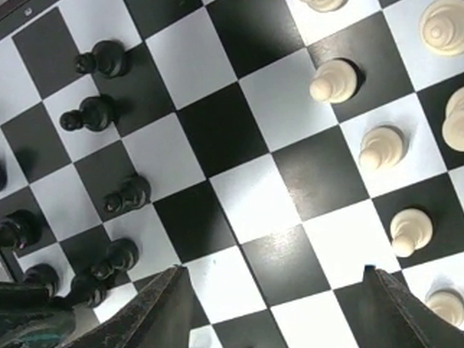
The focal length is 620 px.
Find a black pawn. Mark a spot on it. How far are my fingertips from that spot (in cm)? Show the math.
Where the fingertips would meet: at (274, 283), depth: about 14.9 cm
Black pawn: at (104, 62), depth: about 26.2 cm
Ahead = object depth - fingertip depth = 26.2 - 14.9 = 11.3 cm
Right of the fingertips: about -7.3 cm
Down from the fingertips: about -7.9 cm
Straight-line distance = sqrt(ahead^2 + right^2 + down^2) = sqrt(11.3^2 + (-7.3)^2 + (-7.9)^2) = 15.6 cm
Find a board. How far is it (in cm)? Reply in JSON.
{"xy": [270, 214], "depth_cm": 26.2}
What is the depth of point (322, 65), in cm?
23.0
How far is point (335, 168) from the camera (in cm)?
24.5
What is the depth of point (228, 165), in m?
0.262
